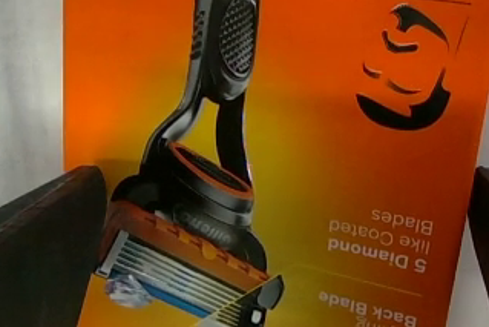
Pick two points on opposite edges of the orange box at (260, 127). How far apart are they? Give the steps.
Actual size ≈ 9.7 cm
Edges: (65, 123), (480, 133)
Apparent size = √((480 − 65)² + (133 − 123)²) = 415 px
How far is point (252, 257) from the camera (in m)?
0.142
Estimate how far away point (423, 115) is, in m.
0.127
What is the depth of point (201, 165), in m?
0.140
